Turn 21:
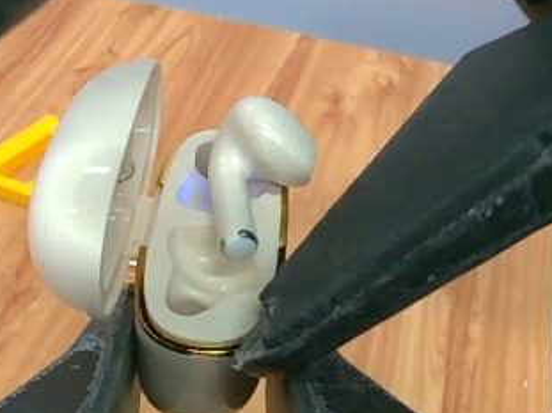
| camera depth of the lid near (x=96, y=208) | 10 centimetres. |
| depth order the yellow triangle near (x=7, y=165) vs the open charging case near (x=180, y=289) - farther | The yellow triangle. |
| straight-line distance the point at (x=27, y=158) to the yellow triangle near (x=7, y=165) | 2 centimetres. |
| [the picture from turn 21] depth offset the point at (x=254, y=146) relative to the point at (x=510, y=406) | -38 centimetres. |
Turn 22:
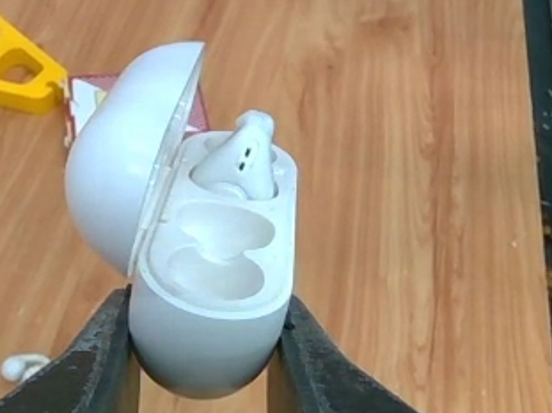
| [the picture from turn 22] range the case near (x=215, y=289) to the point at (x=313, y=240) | 37 centimetres. |
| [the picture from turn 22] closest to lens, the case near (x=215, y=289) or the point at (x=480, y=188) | The case near (x=215, y=289). |
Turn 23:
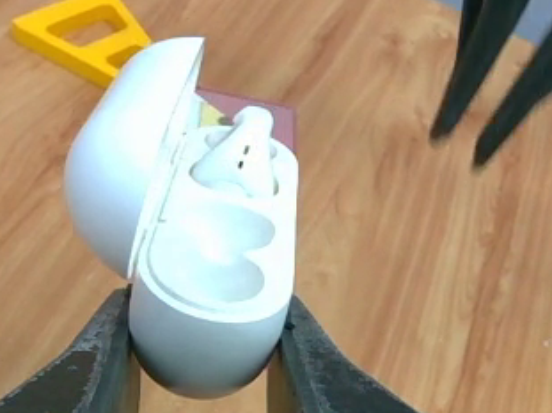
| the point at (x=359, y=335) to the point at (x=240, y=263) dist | 38 centimetres. |
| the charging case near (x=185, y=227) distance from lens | 11 centimetres. |
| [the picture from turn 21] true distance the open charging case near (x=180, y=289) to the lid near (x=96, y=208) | 2 centimetres. |
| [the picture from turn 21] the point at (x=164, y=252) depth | 12 centimetres. |
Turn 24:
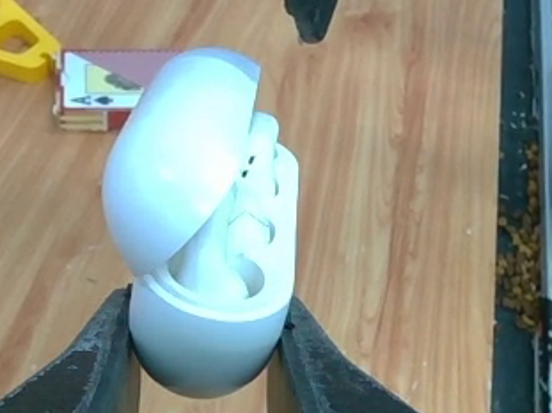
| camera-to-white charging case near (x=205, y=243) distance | 11 centimetres. |
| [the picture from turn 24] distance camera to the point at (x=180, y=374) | 10 centimetres. |
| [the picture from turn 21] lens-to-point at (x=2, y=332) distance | 50 centimetres. |
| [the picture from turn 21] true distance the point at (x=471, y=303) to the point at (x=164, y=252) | 47 centimetres. |
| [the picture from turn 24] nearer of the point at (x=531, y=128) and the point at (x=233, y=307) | The point at (x=233, y=307). |
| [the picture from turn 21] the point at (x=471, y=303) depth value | 56 centimetres. |
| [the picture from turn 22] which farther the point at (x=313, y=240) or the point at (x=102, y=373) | The point at (x=313, y=240). |
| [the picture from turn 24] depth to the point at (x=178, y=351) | 11 centimetres. |
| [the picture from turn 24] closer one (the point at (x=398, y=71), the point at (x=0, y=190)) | The point at (x=0, y=190). |
